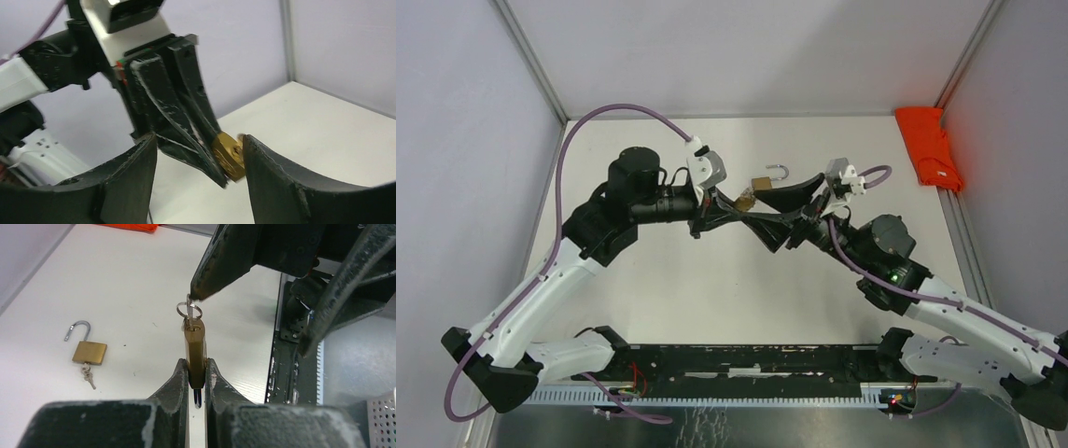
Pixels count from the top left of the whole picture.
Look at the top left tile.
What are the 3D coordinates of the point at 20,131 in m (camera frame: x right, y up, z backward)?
(-0.312, -0.035, -0.397)

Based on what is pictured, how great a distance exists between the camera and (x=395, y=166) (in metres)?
0.495

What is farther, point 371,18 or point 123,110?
point 123,110

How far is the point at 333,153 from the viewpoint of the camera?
1.876 feet

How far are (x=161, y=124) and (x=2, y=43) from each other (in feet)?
2.042

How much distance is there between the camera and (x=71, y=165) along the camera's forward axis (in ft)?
1.438

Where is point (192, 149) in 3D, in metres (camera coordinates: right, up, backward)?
(-0.005, -0.032, -0.193)

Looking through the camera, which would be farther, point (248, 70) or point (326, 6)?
point (248, 70)

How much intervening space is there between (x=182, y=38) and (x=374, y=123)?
675 mm

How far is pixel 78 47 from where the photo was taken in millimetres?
247

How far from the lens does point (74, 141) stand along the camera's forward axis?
28.87 inches

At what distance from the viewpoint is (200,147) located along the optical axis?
18.2cm

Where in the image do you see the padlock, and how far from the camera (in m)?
[228, 154], 0.168 m

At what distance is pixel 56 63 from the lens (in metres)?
0.251

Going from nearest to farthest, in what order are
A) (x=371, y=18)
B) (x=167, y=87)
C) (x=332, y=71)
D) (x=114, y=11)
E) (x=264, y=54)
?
(x=114, y=11) → (x=167, y=87) → (x=371, y=18) → (x=332, y=71) → (x=264, y=54)

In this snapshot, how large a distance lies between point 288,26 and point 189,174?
0.650 metres

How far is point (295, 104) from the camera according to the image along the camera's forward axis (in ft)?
2.611

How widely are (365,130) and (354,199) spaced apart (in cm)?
71.0
